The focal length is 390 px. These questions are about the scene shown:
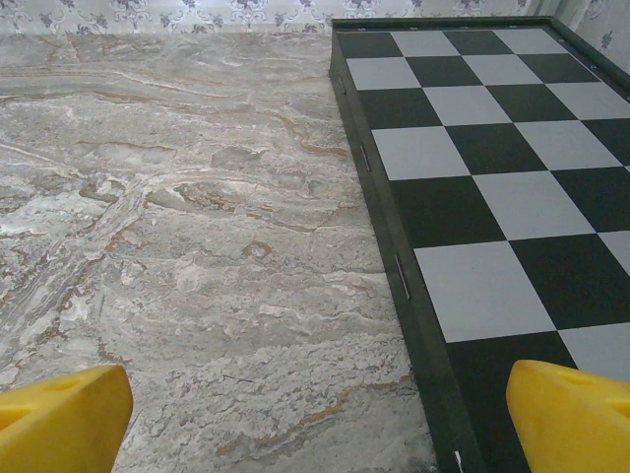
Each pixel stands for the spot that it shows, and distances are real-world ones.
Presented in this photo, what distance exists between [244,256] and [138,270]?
0.053 metres

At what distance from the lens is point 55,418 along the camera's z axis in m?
0.069

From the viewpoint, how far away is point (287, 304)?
0.180 meters

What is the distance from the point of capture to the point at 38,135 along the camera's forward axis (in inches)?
10.08

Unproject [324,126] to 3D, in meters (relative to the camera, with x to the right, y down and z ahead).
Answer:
(0.006, -0.078, 0.271)

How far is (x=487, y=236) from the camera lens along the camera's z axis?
0.157 m

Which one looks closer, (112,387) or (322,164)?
(112,387)

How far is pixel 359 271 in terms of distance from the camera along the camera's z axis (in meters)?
0.193

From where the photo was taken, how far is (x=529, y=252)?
15.2 centimetres

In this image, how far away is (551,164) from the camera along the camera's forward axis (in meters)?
0.188

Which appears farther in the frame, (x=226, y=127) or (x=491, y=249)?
(x=226, y=127)

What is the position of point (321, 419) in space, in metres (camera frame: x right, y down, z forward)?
(0.002, 0.071, 0.148)

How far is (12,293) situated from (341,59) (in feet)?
0.768

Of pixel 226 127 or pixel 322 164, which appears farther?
pixel 226 127

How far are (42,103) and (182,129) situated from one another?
11.2 centimetres

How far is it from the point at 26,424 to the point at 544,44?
1.134 ft

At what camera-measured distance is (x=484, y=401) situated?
0.116m

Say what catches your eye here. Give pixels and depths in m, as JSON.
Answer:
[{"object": "black-and-white chessboard", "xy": [482, 159], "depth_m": 0.189}]
